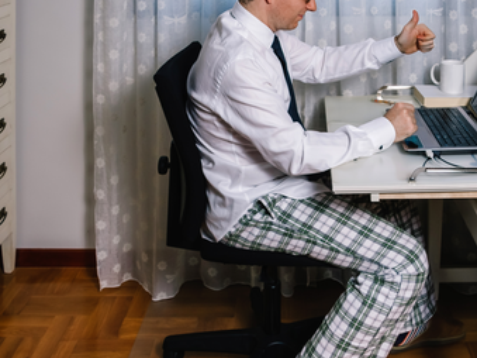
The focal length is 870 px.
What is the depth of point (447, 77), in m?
2.672
